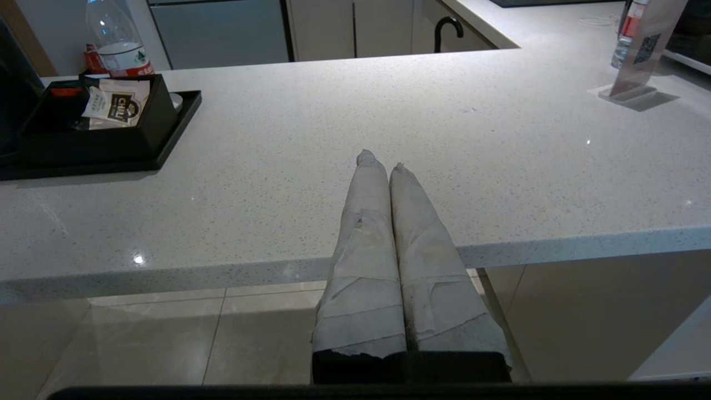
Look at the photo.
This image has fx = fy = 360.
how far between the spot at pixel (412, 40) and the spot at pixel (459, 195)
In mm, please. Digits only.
1871
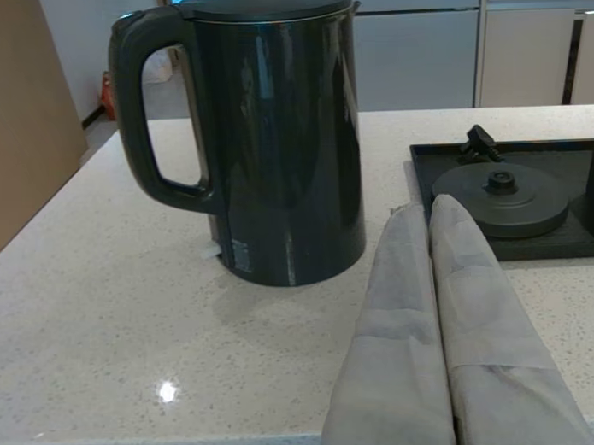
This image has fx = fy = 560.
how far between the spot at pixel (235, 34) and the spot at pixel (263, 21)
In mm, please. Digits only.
22
